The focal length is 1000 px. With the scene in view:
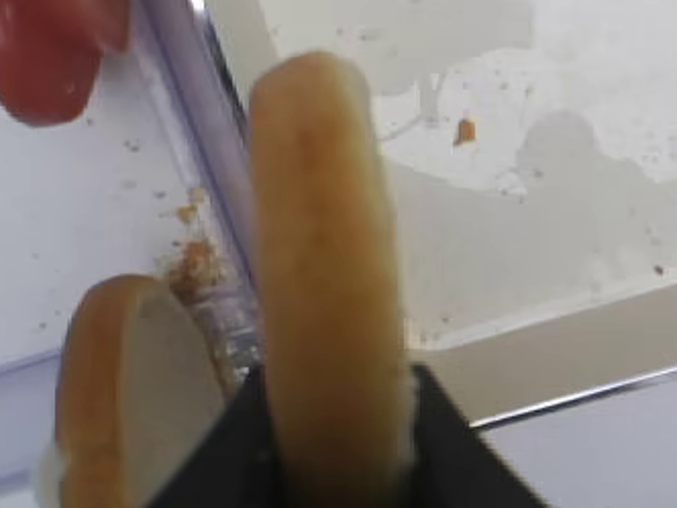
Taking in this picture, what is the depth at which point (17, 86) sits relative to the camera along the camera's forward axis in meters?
0.182

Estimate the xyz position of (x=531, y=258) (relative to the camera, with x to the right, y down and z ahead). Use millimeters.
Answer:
(48, 1, 250)

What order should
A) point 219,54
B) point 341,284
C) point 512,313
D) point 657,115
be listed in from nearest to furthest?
point 341,284 < point 219,54 < point 657,115 < point 512,313

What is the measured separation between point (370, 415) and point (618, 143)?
0.164 meters

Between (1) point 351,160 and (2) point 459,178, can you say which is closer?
(1) point 351,160

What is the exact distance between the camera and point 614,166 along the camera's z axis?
9.49 inches

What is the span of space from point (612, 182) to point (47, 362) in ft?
0.495

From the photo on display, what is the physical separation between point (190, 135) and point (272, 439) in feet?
0.502

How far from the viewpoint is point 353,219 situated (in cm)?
9.3

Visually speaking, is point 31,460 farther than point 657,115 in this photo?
Yes

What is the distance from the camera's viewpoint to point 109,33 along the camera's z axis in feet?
0.608

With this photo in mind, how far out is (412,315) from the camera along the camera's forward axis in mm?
256

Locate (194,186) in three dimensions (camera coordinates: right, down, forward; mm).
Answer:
(-35, -17, 245)

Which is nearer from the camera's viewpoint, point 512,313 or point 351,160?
point 351,160

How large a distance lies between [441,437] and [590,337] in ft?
0.526

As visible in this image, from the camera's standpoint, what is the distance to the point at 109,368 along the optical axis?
7.27 inches

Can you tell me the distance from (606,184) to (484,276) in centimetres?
3.7

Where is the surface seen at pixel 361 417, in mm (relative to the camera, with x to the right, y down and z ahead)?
(2, 15, 94)

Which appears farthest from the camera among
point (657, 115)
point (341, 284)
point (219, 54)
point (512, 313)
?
point (512, 313)

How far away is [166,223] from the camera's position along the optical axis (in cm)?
24.9

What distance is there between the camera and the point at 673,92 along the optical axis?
0.234 meters

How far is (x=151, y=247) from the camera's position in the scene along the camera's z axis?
0.824 feet

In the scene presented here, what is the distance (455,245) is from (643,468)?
86 mm
